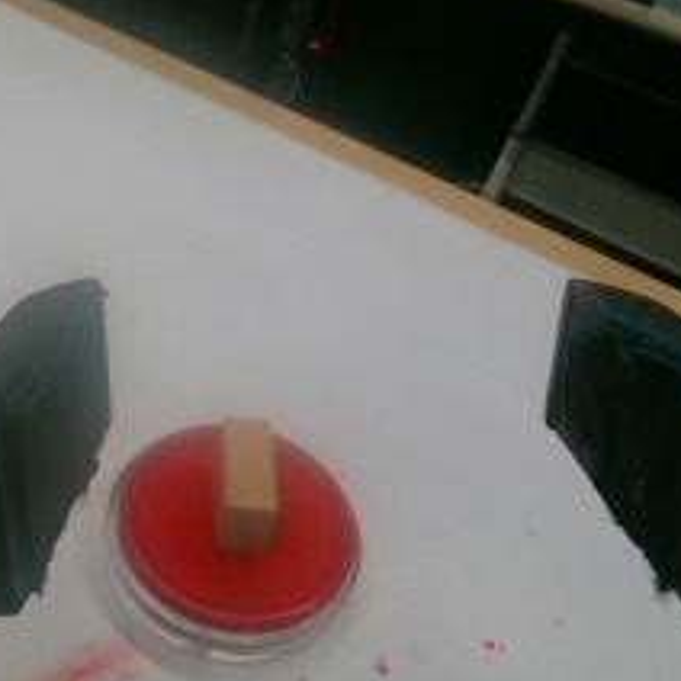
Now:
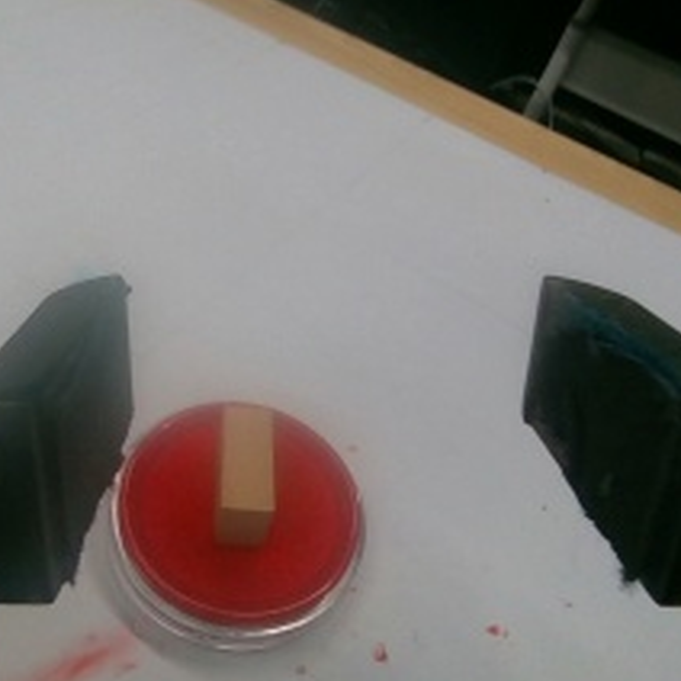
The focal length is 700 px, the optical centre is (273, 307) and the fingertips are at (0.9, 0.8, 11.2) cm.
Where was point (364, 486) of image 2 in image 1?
[357, 509]
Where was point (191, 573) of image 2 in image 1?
[192, 579]
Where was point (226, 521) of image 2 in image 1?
[228, 526]
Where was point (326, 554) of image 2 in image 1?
[326, 563]
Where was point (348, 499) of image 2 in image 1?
[345, 516]
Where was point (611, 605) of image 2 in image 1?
[602, 623]
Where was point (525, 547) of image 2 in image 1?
[515, 568]
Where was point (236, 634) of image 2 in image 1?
[238, 640]
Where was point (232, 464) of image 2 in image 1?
[234, 466]
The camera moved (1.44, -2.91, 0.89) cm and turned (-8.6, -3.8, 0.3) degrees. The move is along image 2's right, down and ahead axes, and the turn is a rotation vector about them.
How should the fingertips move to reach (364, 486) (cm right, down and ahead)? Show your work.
In image 1: (357, 509)
Lens distortion: small
With the camera's turn undone = (357, 509) rotated by (8.6, 3.8, -0.3) degrees = (402, 400)
Parallax in y = 400 - 486 = -86 px
Pixels from centre = 400 - 307 = 93 px
Depth = (focal length * move down - pixels from centre * move ahead) / parallax = (700 * (-2.91) - 93 * 0.89) / (-86) = (-2037 - 82.77) / (-86) = -2119.77 / (-86) = 24.6 cm
Right of the camera = (x - centre x) * depth / focal length = (364 - 273) * 24.6 / 700 = 3.2 cm
Down from the camera = (y - centre y) * depth / focal length = (486 - 307) * 24.6 / 700 = 6.3 cm
From the fingertips = (right, down, depth) - fingertips = (3.2, 6.3, 24.6) - (0.9, 0.8, 11.2) = (2.3, 5.5, 13.4) cm
Would closing now pinch that exact spot? no
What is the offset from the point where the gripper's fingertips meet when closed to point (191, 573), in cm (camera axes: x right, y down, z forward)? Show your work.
In image 1: (192, 579)
Lens distortion: small
With the camera's turn undone = (192, 579) rotated by (8.6, 3.8, -0.3) degrees = (242, 463)
Parallax in y = 463 - 573 = -110 px
Pixels from centre = 463 - 307 = 156 px
Depth = (focal length * move down - pixels from centre * move ahead) / parallax = (700 * (-2.91) - 156 * 0.89) / (-110) = (-2037 - 138.84) / (-110) = -2175.84 / (-110) = 19.8 cm
Right of the camera = (x - centre x) * depth / focal length = (191 - 273) * 19.8 / 700 = -2.3 cm
Down from the camera = (y - centre y) * depth / focal length = (573 - 307) * 19.8 / 700 = 7.5 cm
From the fingertips = (right, down, depth) - fingertips = (-2.3, 7.5, 19.8) - (0.9, 0.8, 11.2) = (-3.2, 6.7, 8.6) cm
Would closing now pinch that exact spot? no
